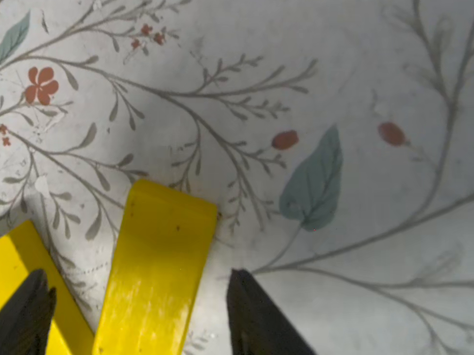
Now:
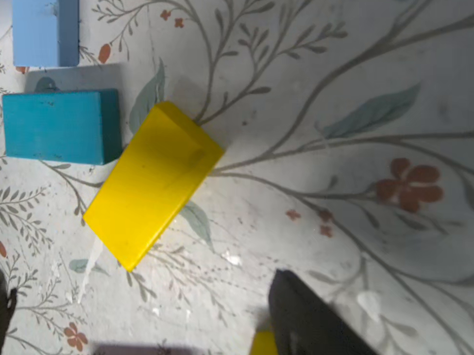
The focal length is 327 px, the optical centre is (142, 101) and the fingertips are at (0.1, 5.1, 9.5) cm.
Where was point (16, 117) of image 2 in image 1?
out of view
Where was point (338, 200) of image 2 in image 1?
[7, 113]
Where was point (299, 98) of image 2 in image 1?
out of view
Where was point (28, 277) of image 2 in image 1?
out of view
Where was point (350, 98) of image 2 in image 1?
out of view
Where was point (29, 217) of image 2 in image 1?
out of view
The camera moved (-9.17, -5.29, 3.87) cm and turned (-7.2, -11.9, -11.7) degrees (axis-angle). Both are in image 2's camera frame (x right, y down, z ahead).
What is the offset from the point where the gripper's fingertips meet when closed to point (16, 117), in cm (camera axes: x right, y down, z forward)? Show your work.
Same point in image 1: out of view, so can't triangulate
Depth ≈ 15.8 cm
Right of the camera = (x − centre x) × depth / focal length = (16 − 142) × 15.8 / 327 = -6.1 cm
Down from the camera = (y − centre y) × depth / focal length = (117 − 101) × 15.8 / 327 = 0.8 cm
Offset = (right, down, depth) − fingertips = (-6.1, 0.8, 15.8) − (0.1, 5.1, 9.5) = (-6.2, -4.3, 6.3) cm
Is that point where the fingertips would close? no
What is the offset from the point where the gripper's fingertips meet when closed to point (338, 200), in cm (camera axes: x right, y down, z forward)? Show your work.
Same point in image 1: (7, 113)
Lens distortion: small
With the camera's turn undone = (7, 113) rotated by (7.2, 11.9, 11.7) degrees = (85, 53)
Shift in x = 85 − 338 = -253 px
Pixels from centre = 85 − 142 = -57 px
Depth = (focal length × move right − pixels from centre × move ahead) / shift = (327 × (-9.17) − (-57) × 3.87) / (-253) = (-2998.59 − (-220.59)) / (-253) = -2778 / (-253) = 11.0 cm
Right of the camera ≈ 6.6 cm
Down from the camera ≈ 3.1 cm
Offset = (right, down, depth) − fingertips = (6.6, 3.1, 11.0) − (0.1, 5.1, 9.5) = (6.5, -2.0, 1.5) cm
Is that point where the fingertips would close? no
